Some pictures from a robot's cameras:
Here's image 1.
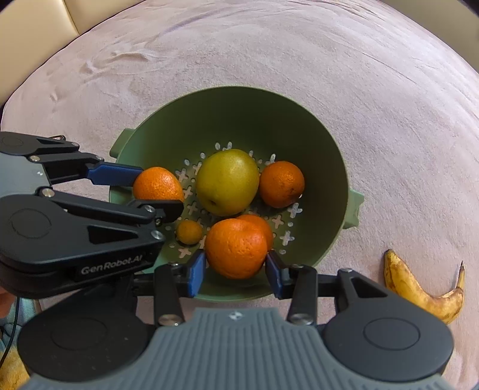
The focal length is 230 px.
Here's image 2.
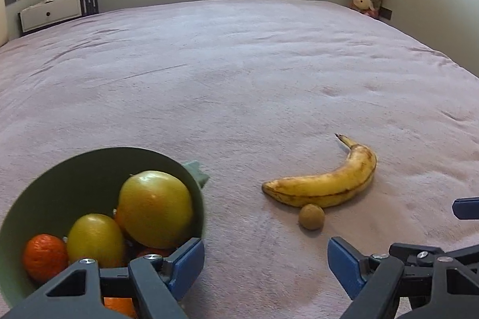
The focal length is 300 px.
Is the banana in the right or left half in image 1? right
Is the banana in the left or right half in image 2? right
